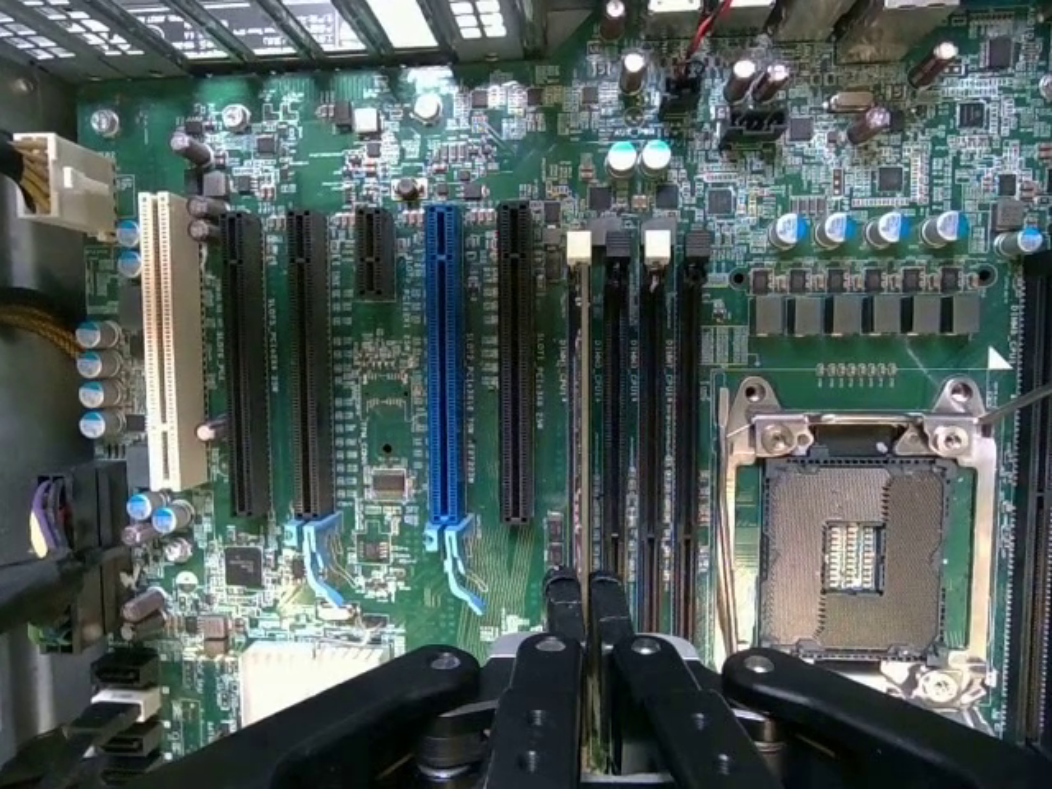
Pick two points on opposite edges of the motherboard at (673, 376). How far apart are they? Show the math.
Actual size ≈ 27.1 cm
Opposite edges: (83, 393), (1025, 367)
Apparent size = √((1025 - 83)² + (393 - 367)²) = 942 px
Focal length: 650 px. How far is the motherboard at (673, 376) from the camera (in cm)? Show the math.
Distance from the camera = focal length · actual size / apparent size = 650 · 27.1 / 942 = 18.7 cm
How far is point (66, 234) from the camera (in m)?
0.20
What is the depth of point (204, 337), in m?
0.20
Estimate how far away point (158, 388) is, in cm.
18.4
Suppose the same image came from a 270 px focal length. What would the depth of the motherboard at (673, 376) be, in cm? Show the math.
Distance from the camera = focal length · actual size / apparent size = 270 · 27.1 / 942 = 7.8 cm
